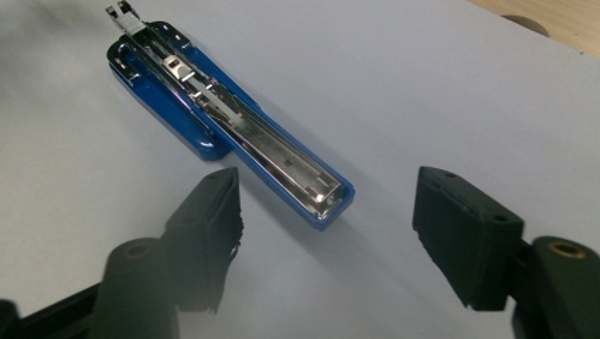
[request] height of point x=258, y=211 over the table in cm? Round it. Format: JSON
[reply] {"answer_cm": 0}
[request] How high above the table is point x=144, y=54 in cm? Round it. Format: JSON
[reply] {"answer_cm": 3}
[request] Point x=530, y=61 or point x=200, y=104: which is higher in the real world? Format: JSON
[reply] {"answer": "point x=200, y=104"}
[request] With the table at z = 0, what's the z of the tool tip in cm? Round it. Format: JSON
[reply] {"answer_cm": 6}
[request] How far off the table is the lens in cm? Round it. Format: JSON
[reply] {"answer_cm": 16}
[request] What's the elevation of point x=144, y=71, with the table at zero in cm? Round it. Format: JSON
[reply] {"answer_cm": 2}
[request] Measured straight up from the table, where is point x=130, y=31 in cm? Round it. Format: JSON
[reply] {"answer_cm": 3}
